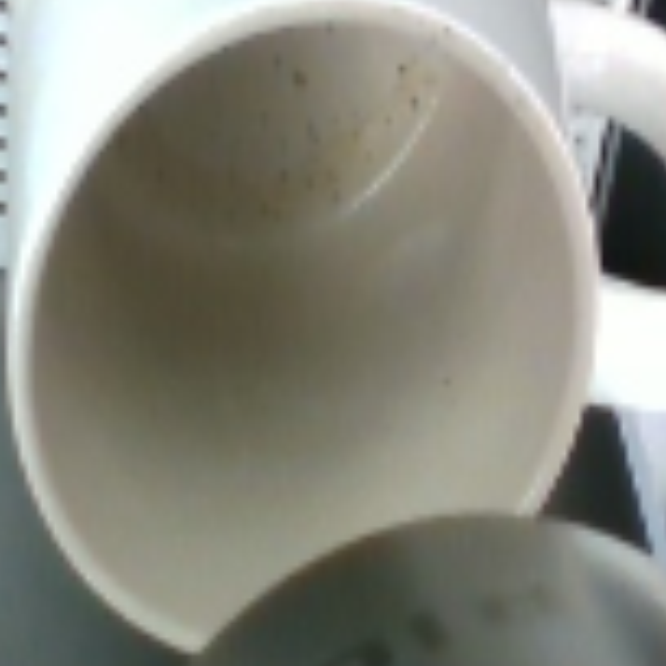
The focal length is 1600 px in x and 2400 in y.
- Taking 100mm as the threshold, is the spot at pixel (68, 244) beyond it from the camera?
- Yes
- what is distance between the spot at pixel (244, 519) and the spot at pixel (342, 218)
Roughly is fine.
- 61mm
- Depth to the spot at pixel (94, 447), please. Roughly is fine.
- 281mm
